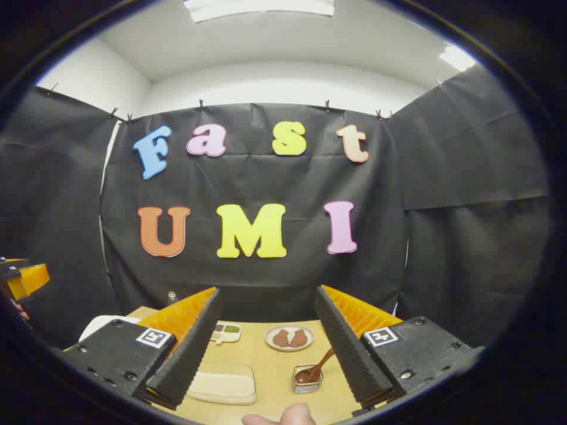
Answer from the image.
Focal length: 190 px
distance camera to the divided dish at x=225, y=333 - 25.1 inches
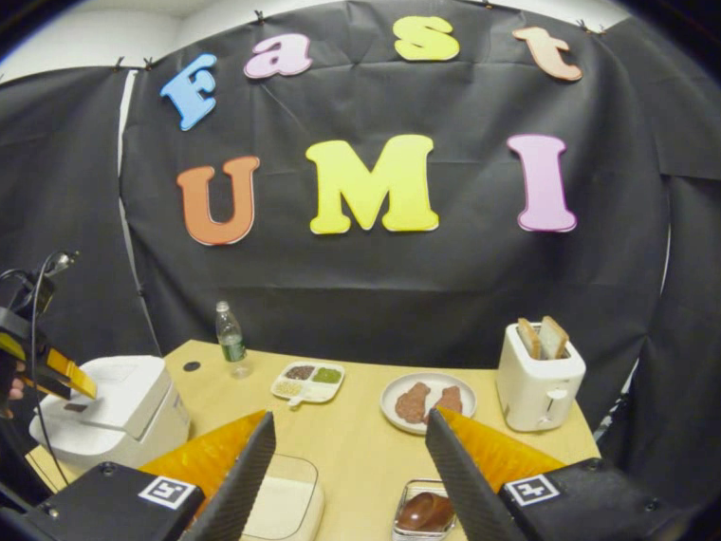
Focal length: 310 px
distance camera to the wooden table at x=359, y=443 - 18.8 inches
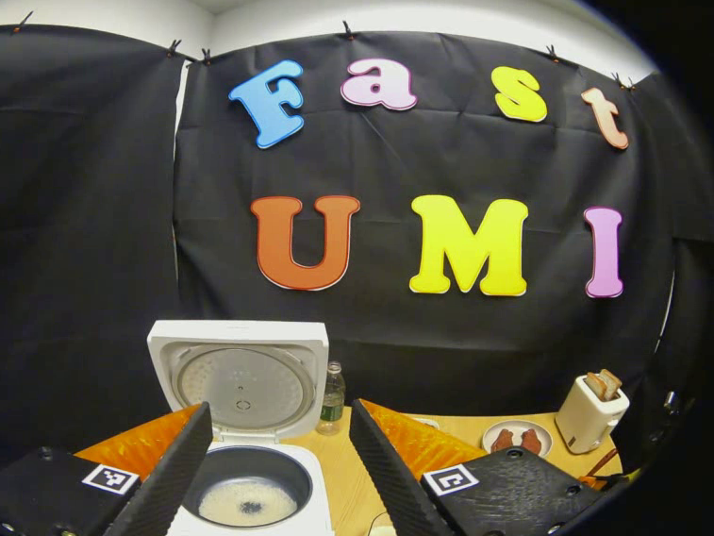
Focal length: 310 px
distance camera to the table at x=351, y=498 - 15.1 inches
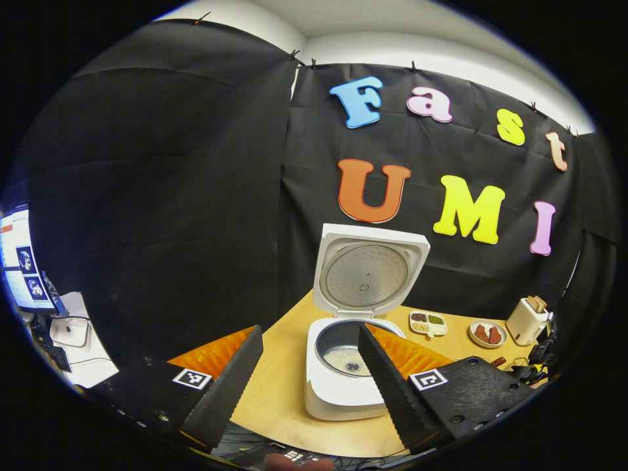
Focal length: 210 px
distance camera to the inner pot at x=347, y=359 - 15.4 inches
